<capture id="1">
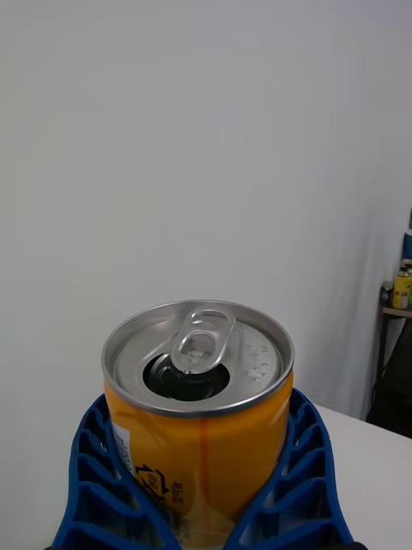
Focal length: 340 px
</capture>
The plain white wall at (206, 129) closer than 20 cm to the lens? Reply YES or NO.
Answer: NO
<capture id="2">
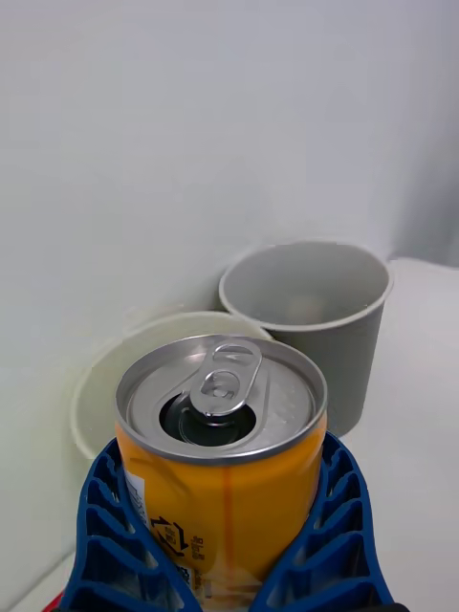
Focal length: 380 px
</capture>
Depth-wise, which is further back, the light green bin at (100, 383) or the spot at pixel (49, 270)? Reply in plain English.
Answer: It would be the light green bin at (100, 383).
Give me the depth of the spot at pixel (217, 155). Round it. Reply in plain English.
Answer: 43 cm or so.
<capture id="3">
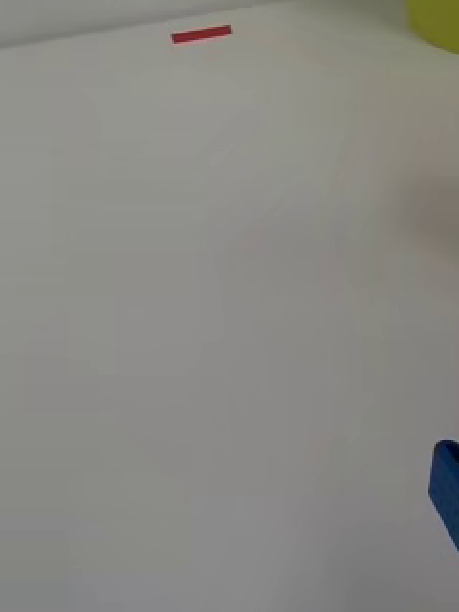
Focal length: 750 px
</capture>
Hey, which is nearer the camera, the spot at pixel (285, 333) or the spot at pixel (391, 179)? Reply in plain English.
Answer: I'd say the spot at pixel (285, 333).
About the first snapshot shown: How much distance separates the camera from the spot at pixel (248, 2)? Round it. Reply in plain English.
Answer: 43 cm.
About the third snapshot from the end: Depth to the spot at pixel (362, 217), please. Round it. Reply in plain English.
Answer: The spot at pixel (362, 217) sits about 96 cm away.
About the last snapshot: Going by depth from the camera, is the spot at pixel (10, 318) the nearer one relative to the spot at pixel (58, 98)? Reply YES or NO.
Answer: YES
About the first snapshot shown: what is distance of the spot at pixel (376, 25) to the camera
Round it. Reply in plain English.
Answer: That's 80 cm.
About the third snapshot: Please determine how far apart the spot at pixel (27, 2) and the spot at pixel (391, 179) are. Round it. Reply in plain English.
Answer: ~34 cm
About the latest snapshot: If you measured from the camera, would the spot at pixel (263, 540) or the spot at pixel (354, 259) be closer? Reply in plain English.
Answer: That would be the spot at pixel (263, 540).
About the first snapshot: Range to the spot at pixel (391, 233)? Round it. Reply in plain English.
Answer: Somewhere near 129 cm.
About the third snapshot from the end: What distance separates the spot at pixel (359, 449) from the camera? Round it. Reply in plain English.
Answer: About 67 cm from the camera.
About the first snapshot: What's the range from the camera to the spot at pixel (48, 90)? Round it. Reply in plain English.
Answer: The camera is 26 cm from the spot at pixel (48, 90).
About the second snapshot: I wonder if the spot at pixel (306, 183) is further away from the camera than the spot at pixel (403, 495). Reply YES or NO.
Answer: YES
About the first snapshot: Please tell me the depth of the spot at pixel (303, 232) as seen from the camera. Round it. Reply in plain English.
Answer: The depth is 66 cm.
